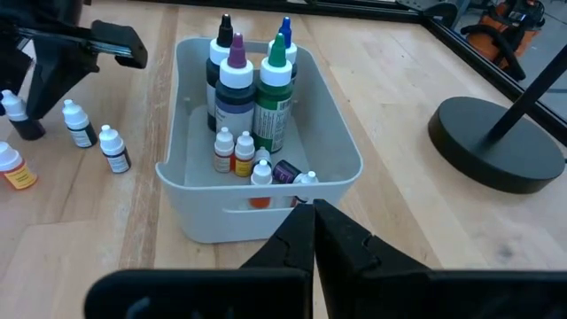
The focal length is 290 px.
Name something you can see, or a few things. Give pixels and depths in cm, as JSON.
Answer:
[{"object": "grey tray", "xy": [337, 143], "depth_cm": 24.2}, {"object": "taller dark bottles", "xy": [235, 96], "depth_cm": 24.1}]

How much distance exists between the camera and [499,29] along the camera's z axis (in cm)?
225.9

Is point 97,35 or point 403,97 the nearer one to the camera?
point 97,35

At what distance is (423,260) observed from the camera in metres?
0.249

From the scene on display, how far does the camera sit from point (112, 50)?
0.852 feet

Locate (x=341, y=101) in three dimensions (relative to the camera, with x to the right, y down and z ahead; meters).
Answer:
(0.079, -0.082, 0.396)

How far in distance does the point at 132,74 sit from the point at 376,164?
1.049 feet

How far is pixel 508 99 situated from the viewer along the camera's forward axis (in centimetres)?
47.6

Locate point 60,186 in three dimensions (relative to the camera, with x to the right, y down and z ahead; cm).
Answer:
(-19.1, 2.2, 24.3)

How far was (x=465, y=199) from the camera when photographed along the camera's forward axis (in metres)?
0.305

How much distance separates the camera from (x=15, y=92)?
271 millimetres

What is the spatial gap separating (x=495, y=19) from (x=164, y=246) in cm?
297.0

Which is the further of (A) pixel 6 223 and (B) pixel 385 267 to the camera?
(A) pixel 6 223

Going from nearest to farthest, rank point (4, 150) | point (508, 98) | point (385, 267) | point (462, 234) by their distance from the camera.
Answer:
point (385, 267) < point (4, 150) < point (462, 234) < point (508, 98)

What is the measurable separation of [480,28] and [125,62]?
9.398 feet

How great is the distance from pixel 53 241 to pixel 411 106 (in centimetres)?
43.2

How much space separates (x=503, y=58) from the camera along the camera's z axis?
2305mm

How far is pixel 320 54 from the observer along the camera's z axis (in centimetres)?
48.2
